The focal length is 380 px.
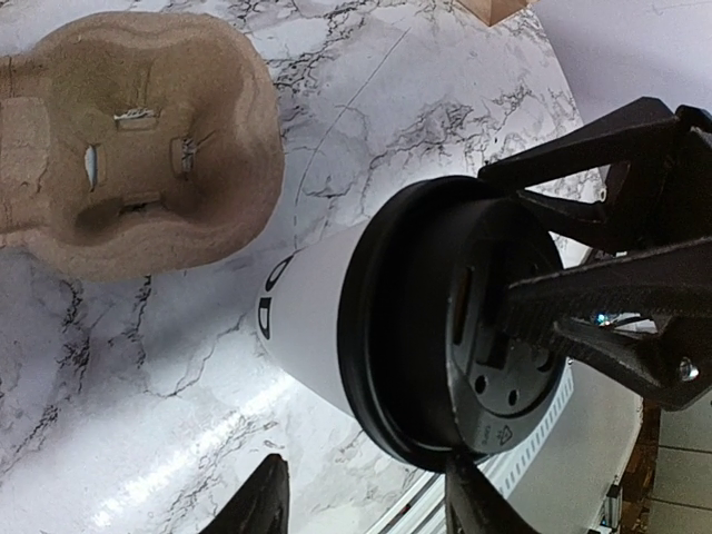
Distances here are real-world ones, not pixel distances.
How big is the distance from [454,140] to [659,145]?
0.188m

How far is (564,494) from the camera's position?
1.292 ft

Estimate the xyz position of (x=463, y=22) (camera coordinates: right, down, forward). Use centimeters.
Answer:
(9.8, -24.4, 30.1)

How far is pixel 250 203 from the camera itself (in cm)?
13.6

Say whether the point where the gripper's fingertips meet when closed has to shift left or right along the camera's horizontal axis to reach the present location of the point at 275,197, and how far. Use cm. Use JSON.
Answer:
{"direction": "left", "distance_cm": 3.4}

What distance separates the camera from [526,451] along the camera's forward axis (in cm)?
32.4

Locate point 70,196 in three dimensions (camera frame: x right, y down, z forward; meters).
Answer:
(-0.114, -0.030, 0.114)

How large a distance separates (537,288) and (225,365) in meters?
0.141

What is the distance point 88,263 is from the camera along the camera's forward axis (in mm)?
98

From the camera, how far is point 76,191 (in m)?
0.118

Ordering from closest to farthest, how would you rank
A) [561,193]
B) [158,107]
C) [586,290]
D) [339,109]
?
[586,290]
[158,107]
[339,109]
[561,193]

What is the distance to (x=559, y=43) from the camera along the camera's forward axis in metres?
0.452

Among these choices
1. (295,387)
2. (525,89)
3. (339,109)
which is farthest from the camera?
(525,89)

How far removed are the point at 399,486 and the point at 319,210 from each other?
18.6 centimetres

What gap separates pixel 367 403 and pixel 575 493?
1.773ft

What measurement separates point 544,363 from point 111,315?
0.168m

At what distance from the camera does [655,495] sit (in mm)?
2169

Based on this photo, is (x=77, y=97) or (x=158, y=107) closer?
(x=77, y=97)

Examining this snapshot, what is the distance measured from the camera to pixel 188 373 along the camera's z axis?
15.6cm

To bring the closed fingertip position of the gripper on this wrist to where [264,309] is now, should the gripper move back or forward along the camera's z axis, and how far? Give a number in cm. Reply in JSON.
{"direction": "forward", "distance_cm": 6.7}

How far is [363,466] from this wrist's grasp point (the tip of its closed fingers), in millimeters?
133

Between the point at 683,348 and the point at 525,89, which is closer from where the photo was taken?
the point at 683,348

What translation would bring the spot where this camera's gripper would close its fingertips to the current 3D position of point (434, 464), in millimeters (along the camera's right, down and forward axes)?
(18, -3, -4)

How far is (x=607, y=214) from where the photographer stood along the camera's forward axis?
12.8 cm

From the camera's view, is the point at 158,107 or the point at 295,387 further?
the point at 295,387

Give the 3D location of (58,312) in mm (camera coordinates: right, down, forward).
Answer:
(-129, 16, 123)

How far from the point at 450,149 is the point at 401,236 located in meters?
0.202
